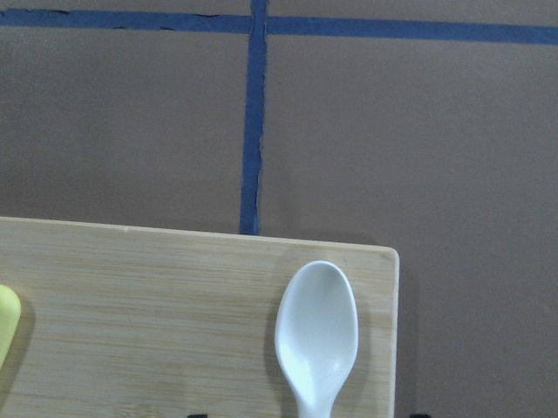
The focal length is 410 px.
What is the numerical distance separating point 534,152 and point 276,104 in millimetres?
130

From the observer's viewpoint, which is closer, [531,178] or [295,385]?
[295,385]

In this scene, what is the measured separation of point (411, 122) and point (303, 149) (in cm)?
5.5

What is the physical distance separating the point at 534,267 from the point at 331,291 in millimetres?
103

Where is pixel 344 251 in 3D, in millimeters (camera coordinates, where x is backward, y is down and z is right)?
(-180, 18, 29)

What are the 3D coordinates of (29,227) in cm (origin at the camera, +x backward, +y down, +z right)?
(-18.1, 0.7, -11.2)

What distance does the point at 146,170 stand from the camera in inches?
7.85

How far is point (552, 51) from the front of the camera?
205mm

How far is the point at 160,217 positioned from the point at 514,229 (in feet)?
0.560

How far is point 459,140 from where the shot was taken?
0.200 metres

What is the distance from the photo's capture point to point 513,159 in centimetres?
19.9

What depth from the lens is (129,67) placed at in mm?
206

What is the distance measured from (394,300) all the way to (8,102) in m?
0.212

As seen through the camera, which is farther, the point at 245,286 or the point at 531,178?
the point at 531,178

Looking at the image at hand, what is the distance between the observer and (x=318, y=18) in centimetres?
20.8

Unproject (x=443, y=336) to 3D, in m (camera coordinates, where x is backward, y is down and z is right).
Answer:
(-0.189, 0.058, 0.076)

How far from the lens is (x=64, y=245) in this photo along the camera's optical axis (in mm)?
180

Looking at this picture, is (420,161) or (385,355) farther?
(420,161)

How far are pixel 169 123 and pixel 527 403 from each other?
21.5 cm

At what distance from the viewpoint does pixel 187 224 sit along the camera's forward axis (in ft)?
0.642

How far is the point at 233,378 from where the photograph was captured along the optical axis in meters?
0.172
